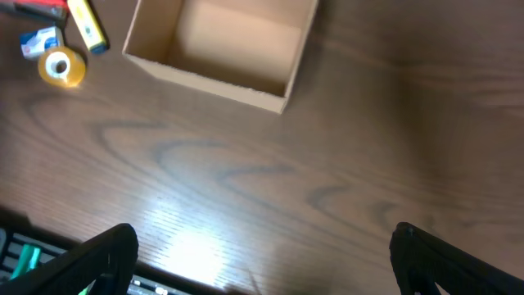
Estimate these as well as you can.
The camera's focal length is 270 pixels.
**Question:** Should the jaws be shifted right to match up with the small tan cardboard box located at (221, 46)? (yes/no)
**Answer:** No

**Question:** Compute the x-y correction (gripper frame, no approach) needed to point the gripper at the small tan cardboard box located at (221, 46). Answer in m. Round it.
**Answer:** 0.06 metres to the left, 0.04 metres up

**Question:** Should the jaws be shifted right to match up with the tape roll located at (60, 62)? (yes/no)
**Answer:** No

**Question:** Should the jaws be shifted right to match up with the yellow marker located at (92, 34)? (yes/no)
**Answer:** No

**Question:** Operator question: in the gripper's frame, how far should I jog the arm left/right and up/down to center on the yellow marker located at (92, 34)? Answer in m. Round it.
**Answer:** 0.24 metres to the left, 0.06 metres up

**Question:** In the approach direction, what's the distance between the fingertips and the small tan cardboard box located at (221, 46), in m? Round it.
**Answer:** 0.34 metres

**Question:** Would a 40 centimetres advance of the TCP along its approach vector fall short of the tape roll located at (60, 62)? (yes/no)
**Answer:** No

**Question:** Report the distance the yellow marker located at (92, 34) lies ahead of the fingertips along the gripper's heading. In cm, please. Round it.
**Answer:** 33 centimetres

